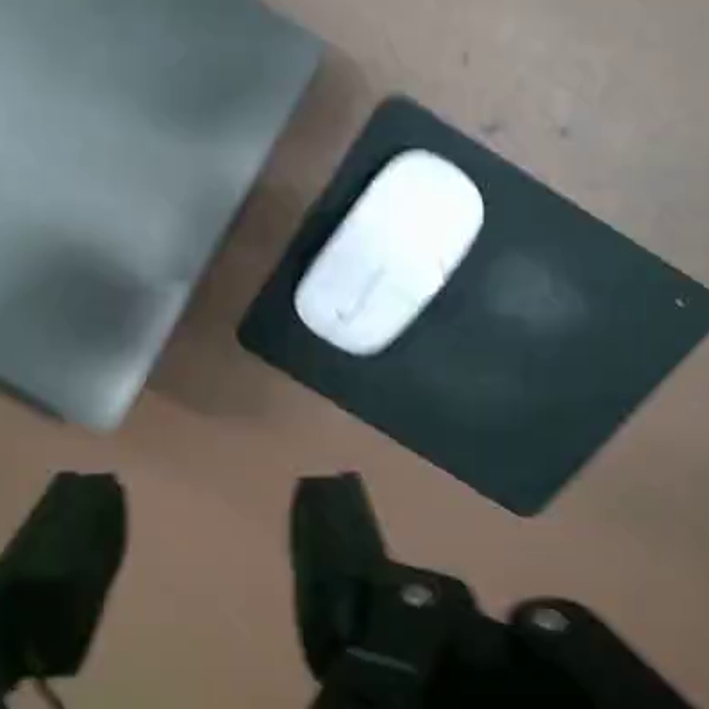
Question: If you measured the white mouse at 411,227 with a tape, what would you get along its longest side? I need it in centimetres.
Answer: 10.8

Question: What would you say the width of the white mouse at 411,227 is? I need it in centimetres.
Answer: 5.8

